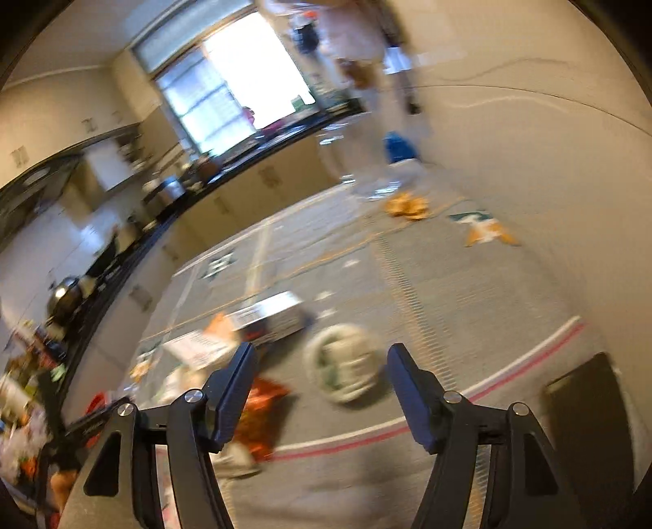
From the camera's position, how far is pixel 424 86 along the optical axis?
44.0cm

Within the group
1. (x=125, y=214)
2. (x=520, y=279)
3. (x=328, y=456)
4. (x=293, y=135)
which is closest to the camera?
(x=328, y=456)

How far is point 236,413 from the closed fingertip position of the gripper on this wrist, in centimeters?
6.2

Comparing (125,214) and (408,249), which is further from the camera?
(125,214)

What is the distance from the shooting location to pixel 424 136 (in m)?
0.629

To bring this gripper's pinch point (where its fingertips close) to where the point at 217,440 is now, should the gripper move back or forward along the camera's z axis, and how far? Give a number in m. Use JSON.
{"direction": "back", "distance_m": 0.070}

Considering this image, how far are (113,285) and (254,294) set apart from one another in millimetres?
1104

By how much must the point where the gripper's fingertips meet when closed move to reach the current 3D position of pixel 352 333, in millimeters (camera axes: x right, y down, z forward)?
(22, 1, 48)

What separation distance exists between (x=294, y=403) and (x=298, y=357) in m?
0.053

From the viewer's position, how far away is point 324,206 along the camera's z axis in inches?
19.71

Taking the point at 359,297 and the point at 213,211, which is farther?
the point at 213,211

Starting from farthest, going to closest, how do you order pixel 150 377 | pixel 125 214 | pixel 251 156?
pixel 125 214 > pixel 251 156 > pixel 150 377

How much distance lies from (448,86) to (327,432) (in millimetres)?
620

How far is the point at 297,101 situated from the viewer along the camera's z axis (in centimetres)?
160.4

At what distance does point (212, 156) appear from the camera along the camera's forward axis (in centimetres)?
166.9

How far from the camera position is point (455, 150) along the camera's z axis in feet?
1.607

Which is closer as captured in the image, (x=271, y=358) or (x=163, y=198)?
(x=271, y=358)

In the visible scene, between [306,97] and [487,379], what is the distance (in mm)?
2112

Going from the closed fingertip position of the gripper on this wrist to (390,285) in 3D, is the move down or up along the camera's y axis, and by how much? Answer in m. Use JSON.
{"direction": "up", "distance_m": 0.031}

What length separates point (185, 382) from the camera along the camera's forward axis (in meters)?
0.222

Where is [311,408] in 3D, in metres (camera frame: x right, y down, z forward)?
(-0.009, 0.116, 0.206)

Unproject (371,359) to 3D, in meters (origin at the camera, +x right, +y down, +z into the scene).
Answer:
(0.037, 0.057, 0.174)

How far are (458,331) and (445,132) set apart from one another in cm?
54.5

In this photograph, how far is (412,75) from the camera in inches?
17.93

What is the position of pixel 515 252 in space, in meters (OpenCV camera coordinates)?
(0.212, -0.032, 0.212)

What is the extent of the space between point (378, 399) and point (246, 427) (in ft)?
0.382

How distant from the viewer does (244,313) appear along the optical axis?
0.261m
